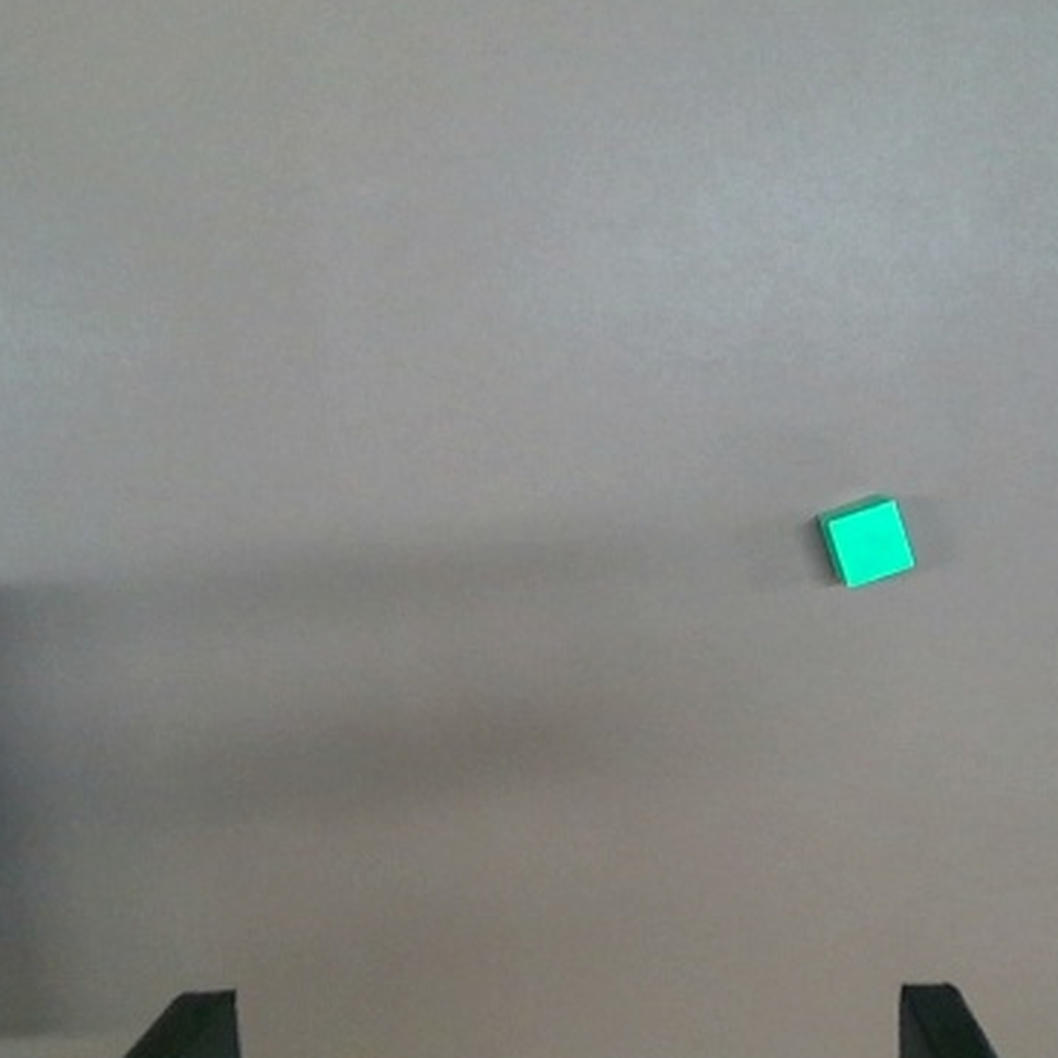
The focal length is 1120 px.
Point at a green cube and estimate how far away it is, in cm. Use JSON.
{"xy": [865, 536], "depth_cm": 55.9}
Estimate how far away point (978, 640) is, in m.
0.60
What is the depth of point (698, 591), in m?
0.60
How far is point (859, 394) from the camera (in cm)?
57.7
